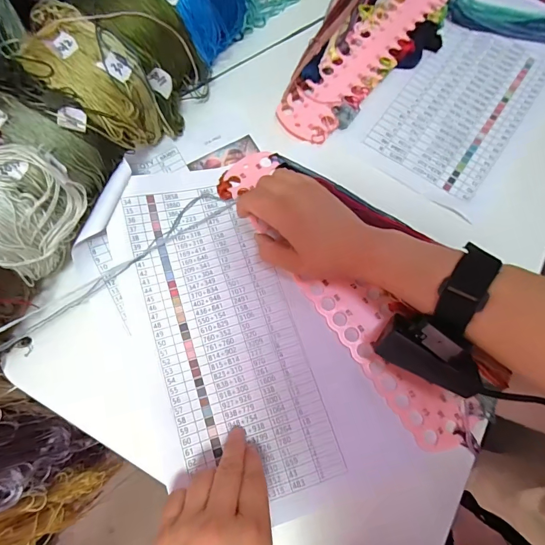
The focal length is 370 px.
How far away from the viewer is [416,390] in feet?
0.986

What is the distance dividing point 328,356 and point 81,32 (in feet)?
1.031

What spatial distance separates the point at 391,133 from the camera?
37.1cm

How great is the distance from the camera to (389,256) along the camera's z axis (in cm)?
29.0

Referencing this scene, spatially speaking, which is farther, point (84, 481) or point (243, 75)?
point (84, 481)

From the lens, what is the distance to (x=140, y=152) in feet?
1.139

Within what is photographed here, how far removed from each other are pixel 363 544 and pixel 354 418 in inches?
3.33

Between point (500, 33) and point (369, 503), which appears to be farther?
point (500, 33)

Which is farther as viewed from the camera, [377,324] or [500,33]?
[500,33]

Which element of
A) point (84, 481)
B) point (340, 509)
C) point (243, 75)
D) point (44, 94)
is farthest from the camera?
point (84, 481)

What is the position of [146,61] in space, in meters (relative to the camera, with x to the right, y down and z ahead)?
(-0.101, -0.168, 0.288)

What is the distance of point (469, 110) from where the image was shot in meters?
0.379

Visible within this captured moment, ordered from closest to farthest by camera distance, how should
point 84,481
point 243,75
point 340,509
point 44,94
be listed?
point 44,94
point 340,509
point 243,75
point 84,481

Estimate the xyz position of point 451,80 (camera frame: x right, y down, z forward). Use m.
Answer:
(0.182, -0.197, 0.388)

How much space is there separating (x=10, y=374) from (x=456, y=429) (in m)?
0.357

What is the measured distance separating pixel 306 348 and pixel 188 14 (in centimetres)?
29.8

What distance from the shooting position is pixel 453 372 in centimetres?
26.2

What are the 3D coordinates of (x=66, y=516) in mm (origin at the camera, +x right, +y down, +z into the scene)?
(-271, 320, 474)

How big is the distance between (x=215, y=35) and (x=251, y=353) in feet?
0.974

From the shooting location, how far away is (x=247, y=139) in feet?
1.185

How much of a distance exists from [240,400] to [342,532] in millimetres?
117

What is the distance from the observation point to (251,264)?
32.6 cm

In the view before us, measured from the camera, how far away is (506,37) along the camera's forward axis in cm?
39.9
